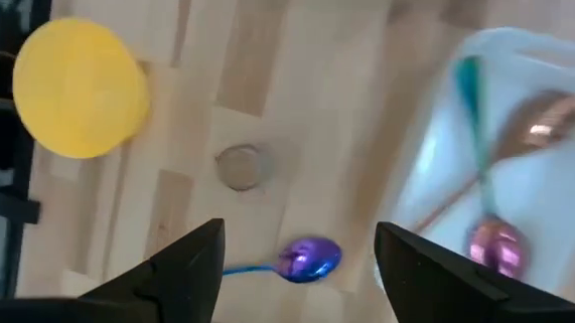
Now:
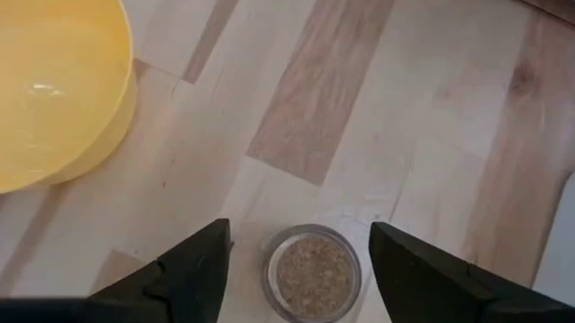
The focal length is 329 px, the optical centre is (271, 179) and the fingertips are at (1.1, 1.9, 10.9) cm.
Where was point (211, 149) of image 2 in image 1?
[194, 108]
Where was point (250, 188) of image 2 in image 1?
[219, 125]
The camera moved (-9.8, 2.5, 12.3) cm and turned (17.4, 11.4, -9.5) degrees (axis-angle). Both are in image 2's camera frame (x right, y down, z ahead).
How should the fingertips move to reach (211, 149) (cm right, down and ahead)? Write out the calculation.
Same point in image 1: (194, 108)
Lens distortion: small
Without the rotation = (194, 108) rotated by (-17.4, -11.4, 9.5) degrees = (129, 190)
Disparity in x = 129 - 211 = -82 px
Pixels from centre = 129 - 271 = -142 px
Depth = (focal length × move right - pixels from centre × move ahead) / disparity = (329 × (-9.8) - (-142) × 12.3) / (-82) = (-3224.2 - (-1746.6)) / (-82) = -1477.6 / (-82) = 18.0 cm
Right of the camera = (x - centre x) × depth / focal length = (211 - 271) × 18.0 / 329 = -3.3 cm
Down from the camera = (y - centre y) × depth / focal length = (149 - 179) × 18.0 / 329 = -1.6 cm
Offset = (right, down, depth) - fingertips = (-3.3, -1.6, 18.0) - (1.1, 1.9, 10.9) = (-4.4, -3.5, 7.1) cm
Is that point where the fingertips would close? no
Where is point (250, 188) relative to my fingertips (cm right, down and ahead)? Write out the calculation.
Same point in image 1: (219, 125)
Lens distortion: small
Without the rotation = (219, 125) rotated by (-17.4, -11.4, 9.5) degrees = (151, 211)
Disparity in x = 151 - 250 = -99 px
Pixels from centre = 151 - 271 = -120 px
Depth = (focal length × move right - pixels from centre × move ahead) / disparity = (329 × (-9.8) - (-120) × 12.3) / (-99) = (-3224.2 - (-1476)) / (-99) = -1748.2 / (-99) = 17.7 cm
Right of the camera = (x - centre x) × depth / focal length = (250 - 271) × 17.7 / 329 = -1.1 cm
Down from the camera = (y - centre y) × depth / focal length = (188 - 179) × 17.7 / 329 = 0.5 cm
Offset = (right, down, depth) - fingertips = (-1.1, 0.5, 17.7) - (1.1, 1.9, 10.9) = (-2.2, -1.4, 6.8) cm
Is that point where the fingertips would close? no
